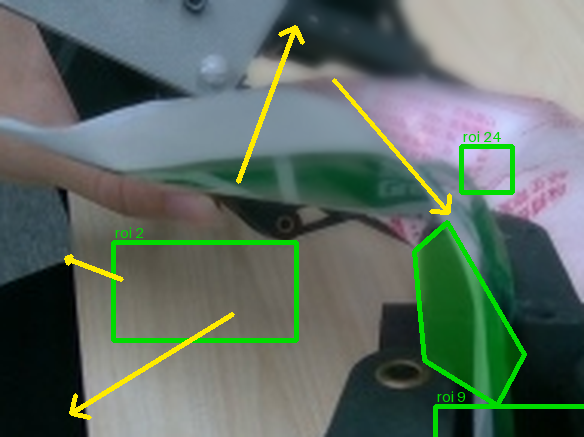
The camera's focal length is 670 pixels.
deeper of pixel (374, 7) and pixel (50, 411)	pixel (50, 411)
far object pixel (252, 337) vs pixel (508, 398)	pixel (252, 337)
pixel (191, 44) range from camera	0.13 meters
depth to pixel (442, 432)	0.06 meters
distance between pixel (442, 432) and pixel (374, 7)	0.17 meters
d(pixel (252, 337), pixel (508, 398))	0.21 meters
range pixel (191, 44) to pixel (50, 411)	0.31 meters
